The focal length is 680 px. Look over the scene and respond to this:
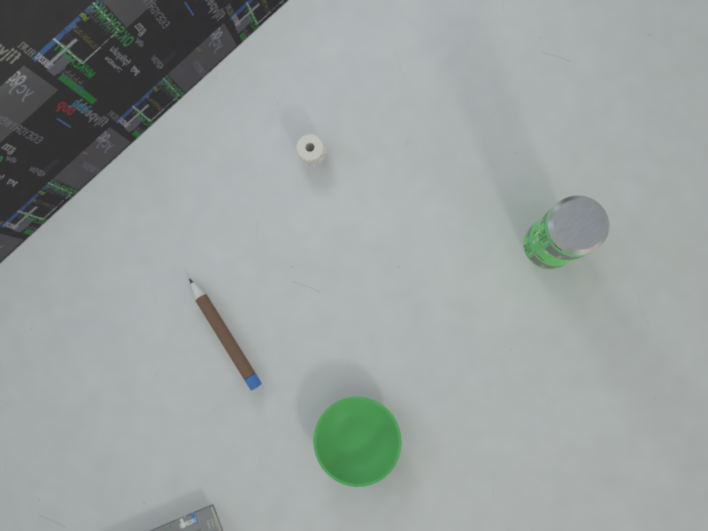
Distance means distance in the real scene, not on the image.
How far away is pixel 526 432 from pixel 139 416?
41.4 centimetres

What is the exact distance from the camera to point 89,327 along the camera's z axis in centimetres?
75.7

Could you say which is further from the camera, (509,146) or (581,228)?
(509,146)

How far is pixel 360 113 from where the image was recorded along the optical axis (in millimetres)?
761

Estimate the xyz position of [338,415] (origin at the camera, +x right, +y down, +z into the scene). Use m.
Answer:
(-0.016, 0.158, 0.717)

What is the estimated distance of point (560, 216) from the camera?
1.964 feet

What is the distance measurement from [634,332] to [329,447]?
341mm

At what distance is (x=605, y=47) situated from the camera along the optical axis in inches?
29.44

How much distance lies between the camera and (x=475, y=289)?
28.74 inches

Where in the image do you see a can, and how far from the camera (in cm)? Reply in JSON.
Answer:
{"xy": [566, 233], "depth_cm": 59.7}

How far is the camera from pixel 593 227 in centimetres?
59.5

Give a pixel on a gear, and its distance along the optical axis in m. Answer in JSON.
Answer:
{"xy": [308, 145], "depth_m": 0.744}

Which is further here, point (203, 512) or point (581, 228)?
point (203, 512)

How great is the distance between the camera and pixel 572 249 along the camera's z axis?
1.953 feet

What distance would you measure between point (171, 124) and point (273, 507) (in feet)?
1.434

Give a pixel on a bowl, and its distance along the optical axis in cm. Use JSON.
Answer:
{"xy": [357, 442], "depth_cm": 71.8}

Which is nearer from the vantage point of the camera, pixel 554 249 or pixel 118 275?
pixel 554 249

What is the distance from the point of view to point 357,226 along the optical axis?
74.7cm

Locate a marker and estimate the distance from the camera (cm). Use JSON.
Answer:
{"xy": [226, 337], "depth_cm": 73.1}

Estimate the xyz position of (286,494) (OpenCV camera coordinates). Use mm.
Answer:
(-72, 242, 722)

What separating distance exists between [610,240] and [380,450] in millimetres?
330
